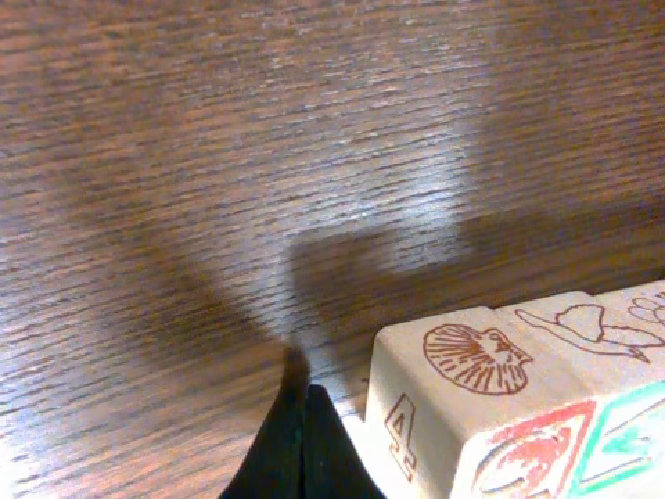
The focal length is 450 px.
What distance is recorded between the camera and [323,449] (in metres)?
0.068

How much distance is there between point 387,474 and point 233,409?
0.119 feet

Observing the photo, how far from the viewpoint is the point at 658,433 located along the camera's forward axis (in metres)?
0.094

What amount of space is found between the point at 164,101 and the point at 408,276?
57 millimetres

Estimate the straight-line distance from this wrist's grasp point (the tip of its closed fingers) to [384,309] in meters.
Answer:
0.027

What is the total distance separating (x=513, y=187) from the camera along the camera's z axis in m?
0.095

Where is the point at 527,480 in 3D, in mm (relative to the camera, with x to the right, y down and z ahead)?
(36, 42, 84)

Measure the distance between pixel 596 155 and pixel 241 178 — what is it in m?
0.078

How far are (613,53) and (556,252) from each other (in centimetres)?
4.3

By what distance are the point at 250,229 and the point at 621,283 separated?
10.5 cm

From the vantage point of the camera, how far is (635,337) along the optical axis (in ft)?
0.328

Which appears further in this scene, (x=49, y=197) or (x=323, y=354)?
(x=323, y=354)

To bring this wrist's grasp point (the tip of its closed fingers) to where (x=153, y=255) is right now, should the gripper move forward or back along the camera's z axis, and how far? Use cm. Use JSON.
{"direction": "back", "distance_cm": 2.4}

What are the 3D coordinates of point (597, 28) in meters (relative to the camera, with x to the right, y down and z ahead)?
(0.049, -0.041, 0.086)

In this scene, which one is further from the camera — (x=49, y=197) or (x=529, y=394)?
(x=529, y=394)

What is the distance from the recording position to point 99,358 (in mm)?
75

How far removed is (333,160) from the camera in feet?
0.251

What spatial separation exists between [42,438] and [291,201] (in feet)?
0.202

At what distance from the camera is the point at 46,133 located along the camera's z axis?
5.8cm

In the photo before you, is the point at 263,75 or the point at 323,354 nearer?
the point at 263,75

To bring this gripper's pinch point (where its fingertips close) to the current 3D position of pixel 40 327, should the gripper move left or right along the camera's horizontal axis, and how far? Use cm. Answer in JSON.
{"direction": "left", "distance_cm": 4.0}

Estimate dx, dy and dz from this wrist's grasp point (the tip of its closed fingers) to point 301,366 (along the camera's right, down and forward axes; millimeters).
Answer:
(0, -10, -2)

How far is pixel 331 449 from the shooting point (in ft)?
0.223

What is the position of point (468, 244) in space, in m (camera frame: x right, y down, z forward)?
(0.029, -0.001, 0.097)

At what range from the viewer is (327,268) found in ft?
0.280
